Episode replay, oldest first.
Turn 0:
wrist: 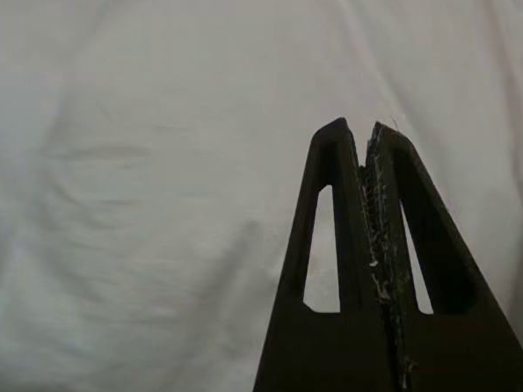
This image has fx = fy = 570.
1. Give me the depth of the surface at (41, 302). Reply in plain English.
15.1 inches or so.
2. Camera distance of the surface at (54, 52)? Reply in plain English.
Close to 20.0 inches.
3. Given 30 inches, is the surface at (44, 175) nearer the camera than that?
Yes
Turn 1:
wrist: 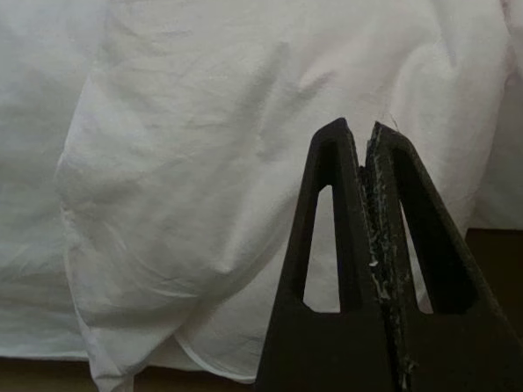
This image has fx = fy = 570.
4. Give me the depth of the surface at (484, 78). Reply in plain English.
15.8 inches from the camera.
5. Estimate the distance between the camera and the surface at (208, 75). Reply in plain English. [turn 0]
Somewhere near 15.3 inches.
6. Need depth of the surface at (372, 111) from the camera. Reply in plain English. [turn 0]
14.9 inches from the camera.
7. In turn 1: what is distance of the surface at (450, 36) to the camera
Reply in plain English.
Around 16.1 inches.
